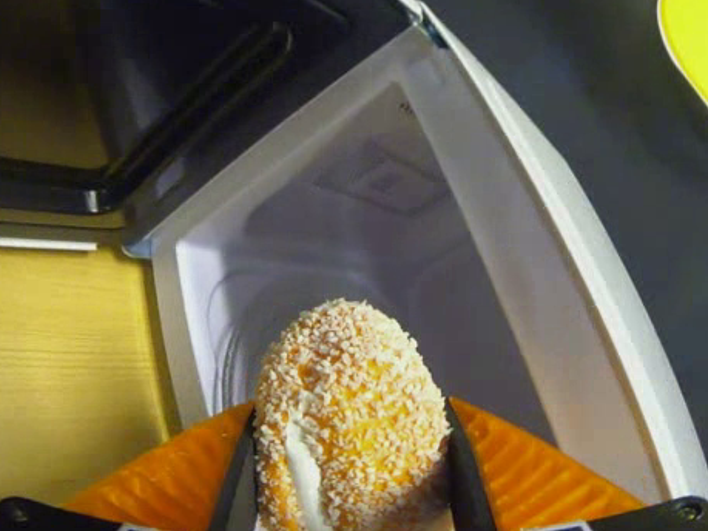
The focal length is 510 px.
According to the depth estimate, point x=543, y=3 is 51.8cm from the camera.
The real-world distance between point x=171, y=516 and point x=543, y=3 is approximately 67.4cm.
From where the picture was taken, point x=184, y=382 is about 26.4cm away.
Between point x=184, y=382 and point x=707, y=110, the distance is 57.5cm.
